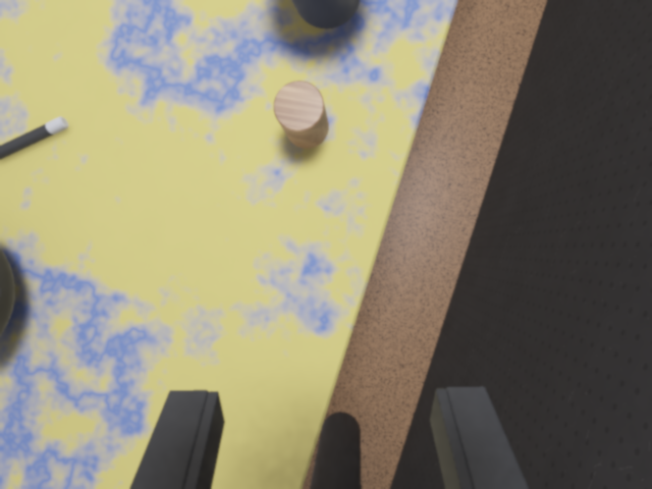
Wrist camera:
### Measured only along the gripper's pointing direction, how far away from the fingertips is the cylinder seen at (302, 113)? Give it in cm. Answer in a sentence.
Only counting the approach direction, the cylinder seen at (302, 113) is forward of the fingertip plane by 21.8 cm.

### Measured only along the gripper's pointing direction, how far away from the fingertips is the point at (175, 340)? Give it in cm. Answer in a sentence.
Only counting the approach direction, the point at (175, 340) is forward of the fingertip plane by 18.0 cm.

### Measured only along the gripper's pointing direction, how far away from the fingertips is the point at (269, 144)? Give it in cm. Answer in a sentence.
Only counting the approach direction, the point at (269, 144) is forward of the fingertip plane by 25.8 cm.

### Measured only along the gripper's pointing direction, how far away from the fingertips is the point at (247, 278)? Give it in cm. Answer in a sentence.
Only counting the approach direction, the point at (247, 278) is forward of the fingertip plane by 20.3 cm.

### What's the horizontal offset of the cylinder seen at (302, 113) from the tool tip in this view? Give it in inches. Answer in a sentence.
Seen from the wrist camera, the cylinder seen at (302, 113) is offset from the fingertips by 0.5 in to the left.

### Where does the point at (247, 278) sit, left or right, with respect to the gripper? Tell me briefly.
The point at (247, 278) is positioned to the gripper's left.

